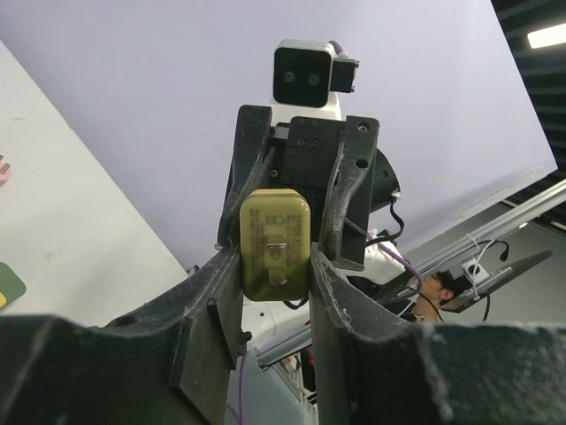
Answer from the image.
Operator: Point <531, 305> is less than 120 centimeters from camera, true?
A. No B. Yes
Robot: A
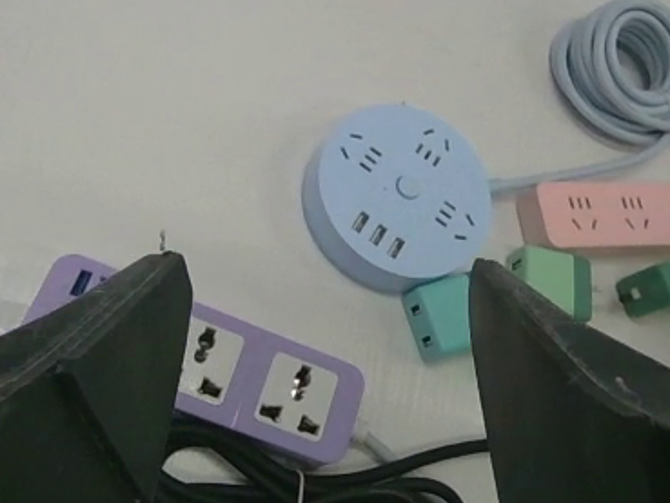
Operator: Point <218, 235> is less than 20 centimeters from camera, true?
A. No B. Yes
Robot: A
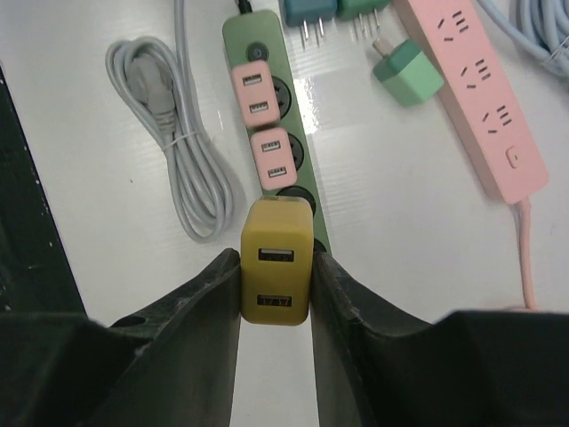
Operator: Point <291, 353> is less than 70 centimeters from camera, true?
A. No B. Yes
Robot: B
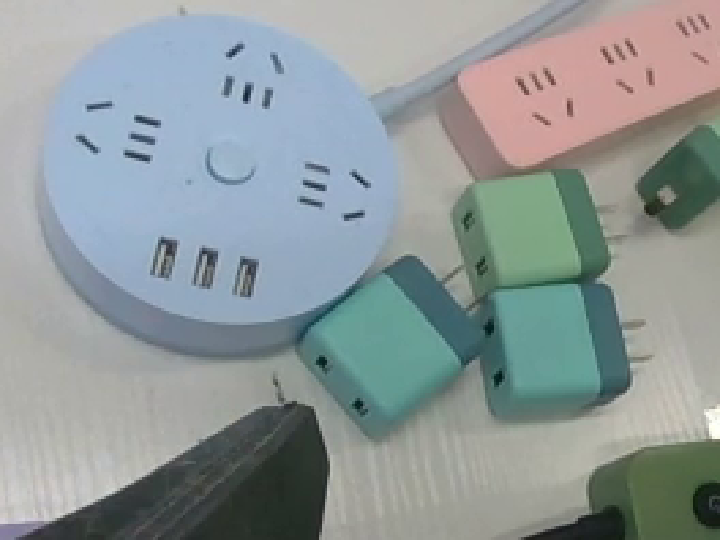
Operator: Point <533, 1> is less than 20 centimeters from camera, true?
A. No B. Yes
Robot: A
